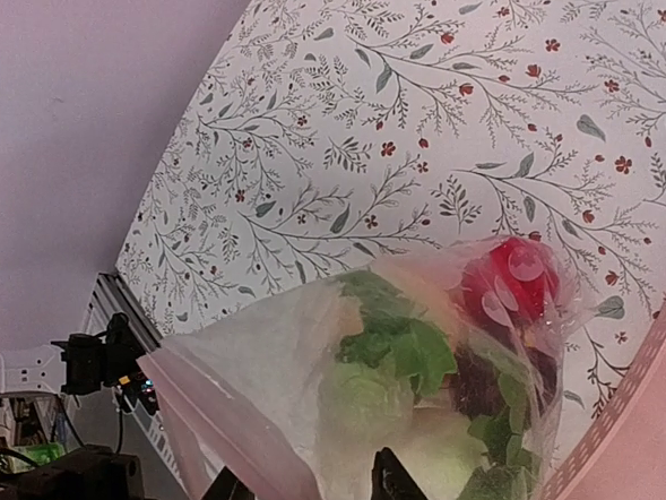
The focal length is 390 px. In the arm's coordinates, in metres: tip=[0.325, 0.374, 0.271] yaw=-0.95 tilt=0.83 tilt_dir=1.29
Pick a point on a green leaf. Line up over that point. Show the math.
Green leaf: pixel (612, 309)
Where the gripper would land: (478, 368)
Error right in the image ≈ 0.122 m
Error up in the image ≈ 0.040 m
Image right, in the arm's axes = (cos(yaw), sin(yaw)) = (cos(-0.95), sin(-0.95)) = (0.582, -0.813)
Image up, in the arm's axes = (-sin(yaw), cos(yaw)) = (0.813, 0.582)
Move = error right × image right + error up × image up = 0.122 × (0.582, -0.813) + 0.040 × (0.813, 0.582) = (0.104, -0.076) m
Target = tip + move = (0.325, 0.374) + (0.104, -0.076) = (0.429, 0.298) m
Length of the move = √(0.104² + (-0.076)²) = 0.129 m
Lined up already (within 0.02 m)? 0.129 ≥ 0.02, so no
